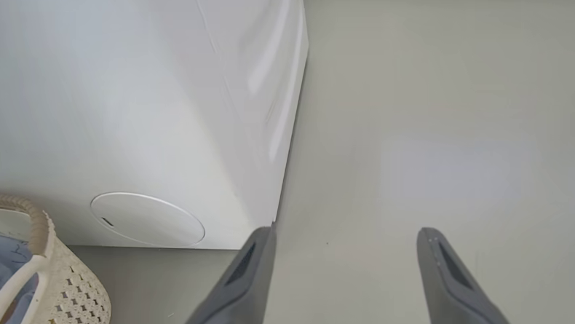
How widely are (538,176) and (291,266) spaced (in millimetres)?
329

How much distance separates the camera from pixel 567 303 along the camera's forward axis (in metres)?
0.322

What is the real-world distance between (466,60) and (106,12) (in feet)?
1.880

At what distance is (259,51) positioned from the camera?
35.7cm

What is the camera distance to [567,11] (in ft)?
2.148

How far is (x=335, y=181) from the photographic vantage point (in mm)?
467

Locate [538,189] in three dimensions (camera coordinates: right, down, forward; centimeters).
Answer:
(30.9, 3.4, 41.0)

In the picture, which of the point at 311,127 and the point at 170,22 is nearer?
the point at 170,22

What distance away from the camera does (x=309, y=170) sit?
48.5cm

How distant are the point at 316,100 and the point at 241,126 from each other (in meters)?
0.295

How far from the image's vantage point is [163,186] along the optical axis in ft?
1.030

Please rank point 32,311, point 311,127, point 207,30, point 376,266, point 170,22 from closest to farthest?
point 170,22 → point 207,30 → point 32,311 → point 376,266 → point 311,127

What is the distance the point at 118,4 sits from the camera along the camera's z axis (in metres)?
0.187

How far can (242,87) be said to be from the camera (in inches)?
12.16

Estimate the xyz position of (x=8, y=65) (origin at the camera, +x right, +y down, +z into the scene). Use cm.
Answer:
(-16.2, -5.6, 23.0)

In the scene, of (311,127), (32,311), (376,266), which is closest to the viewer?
(32,311)

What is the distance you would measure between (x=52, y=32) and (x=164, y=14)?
2.40 inches

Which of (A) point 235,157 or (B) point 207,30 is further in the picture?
(A) point 235,157

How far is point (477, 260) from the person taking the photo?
0.366 m

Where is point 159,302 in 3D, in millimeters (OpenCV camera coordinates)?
(-136, 151, 399)

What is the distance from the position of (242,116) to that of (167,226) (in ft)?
0.473

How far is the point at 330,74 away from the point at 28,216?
1.486 ft

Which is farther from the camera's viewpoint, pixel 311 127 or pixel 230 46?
pixel 311 127
